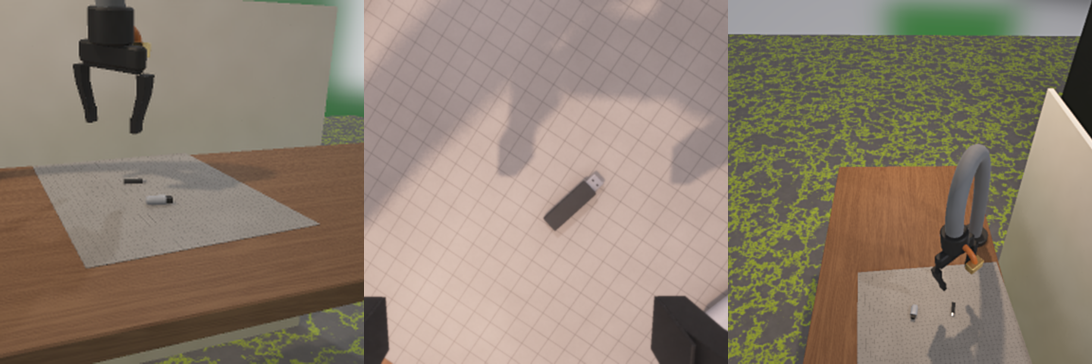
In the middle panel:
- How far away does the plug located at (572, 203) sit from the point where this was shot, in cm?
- 20.3 cm.
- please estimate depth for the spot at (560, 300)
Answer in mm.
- 214 mm.
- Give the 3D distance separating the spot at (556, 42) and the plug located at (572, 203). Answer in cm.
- 9.2 cm.
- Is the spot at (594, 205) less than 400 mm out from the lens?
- Yes.
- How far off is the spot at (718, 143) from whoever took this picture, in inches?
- 8.1 in.
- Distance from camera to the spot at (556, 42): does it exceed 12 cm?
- Yes.
